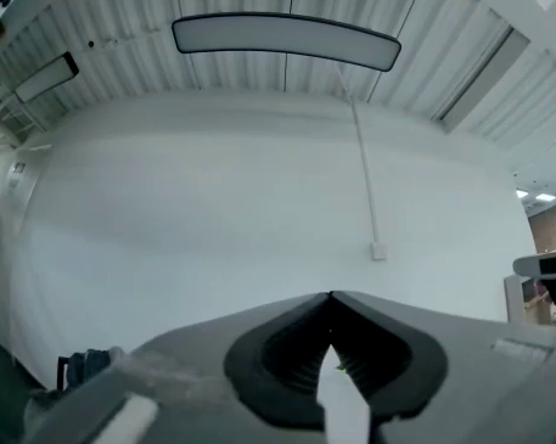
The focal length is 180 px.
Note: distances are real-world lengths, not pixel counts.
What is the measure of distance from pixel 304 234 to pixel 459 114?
1695 mm

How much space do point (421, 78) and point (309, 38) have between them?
0.982m

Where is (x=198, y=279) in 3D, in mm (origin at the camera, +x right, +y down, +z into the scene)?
(-374, 269, 864)

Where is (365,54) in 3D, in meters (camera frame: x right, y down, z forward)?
(0.392, -0.841, 0.611)

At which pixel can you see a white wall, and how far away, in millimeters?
(234, 223), 935 millimeters

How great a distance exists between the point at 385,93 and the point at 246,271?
1.599m

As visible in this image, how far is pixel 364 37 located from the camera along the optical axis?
53.2 centimetres

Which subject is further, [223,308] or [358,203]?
[358,203]

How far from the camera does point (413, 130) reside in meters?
1.117

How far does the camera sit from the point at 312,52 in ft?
2.221

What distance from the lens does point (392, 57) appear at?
1.910 ft

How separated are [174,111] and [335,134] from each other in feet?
3.957

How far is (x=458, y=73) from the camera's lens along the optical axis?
660 mm

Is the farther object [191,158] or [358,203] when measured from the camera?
[191,158]

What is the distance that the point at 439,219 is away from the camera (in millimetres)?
889

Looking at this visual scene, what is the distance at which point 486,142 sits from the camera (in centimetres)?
111.0

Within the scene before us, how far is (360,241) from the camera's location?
34.71 inches
